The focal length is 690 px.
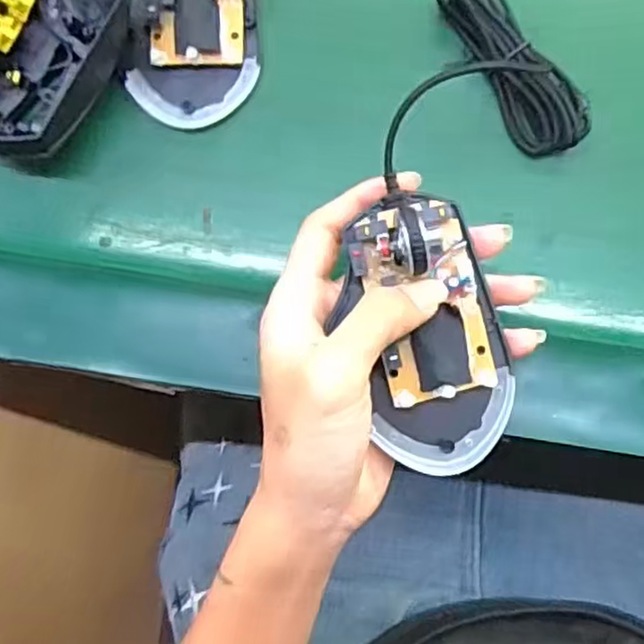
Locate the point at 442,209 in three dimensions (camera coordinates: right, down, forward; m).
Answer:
(0.049, -0.045, 0.274)

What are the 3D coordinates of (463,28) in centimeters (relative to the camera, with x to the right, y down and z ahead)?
(7.0, -14.4, 33.5)

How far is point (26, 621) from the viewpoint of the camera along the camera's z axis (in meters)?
0.496

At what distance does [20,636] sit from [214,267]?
322 mm

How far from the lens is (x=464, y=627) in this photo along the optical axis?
0.324m

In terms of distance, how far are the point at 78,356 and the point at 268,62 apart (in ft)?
0.552

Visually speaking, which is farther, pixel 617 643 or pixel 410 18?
pixel 410 18

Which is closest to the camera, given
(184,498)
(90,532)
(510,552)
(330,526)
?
(330,526)

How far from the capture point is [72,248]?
0.347 m

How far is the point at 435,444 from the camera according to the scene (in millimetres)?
289

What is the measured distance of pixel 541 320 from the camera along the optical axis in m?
0.319

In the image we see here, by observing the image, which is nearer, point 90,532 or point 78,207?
point 78,207

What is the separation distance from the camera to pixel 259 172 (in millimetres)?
343

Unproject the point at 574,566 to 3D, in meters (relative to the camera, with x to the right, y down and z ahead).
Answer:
(0.149, 0.145, 0.393)

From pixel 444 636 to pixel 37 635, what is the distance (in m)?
0.320

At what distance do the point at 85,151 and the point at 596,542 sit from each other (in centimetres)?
35.7

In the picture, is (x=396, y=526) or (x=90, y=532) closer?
(x=396, y=526)

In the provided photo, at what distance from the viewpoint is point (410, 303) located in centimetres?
25.8

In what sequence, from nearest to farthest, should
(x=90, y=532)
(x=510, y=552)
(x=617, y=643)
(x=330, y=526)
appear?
(x=330, y=526), (x=617, y=643), (x=510, y=552), (x=90, y=532)

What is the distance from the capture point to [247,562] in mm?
272

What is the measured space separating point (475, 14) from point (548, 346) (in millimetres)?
165

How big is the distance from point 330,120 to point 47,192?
14.0 centimetres

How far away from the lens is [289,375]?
258 millimetres
